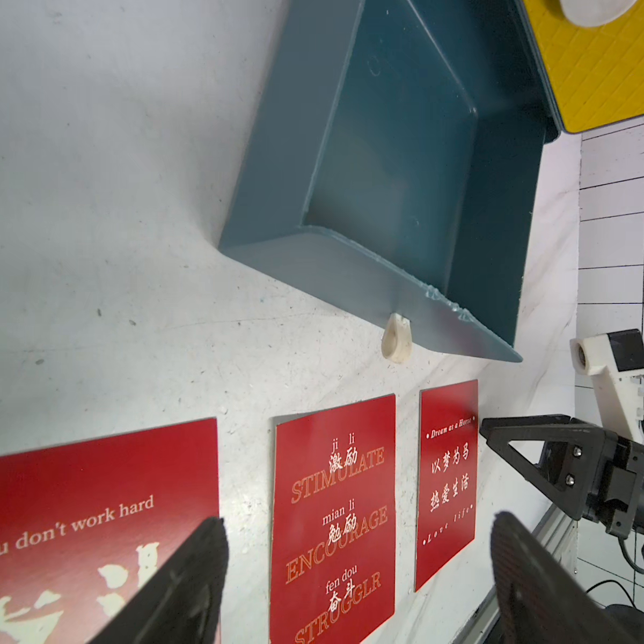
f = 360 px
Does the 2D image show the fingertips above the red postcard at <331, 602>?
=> yes
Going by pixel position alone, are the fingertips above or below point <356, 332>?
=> below
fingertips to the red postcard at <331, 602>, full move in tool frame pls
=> 0.01 m left, 0.14 m down, 0.05 m forward
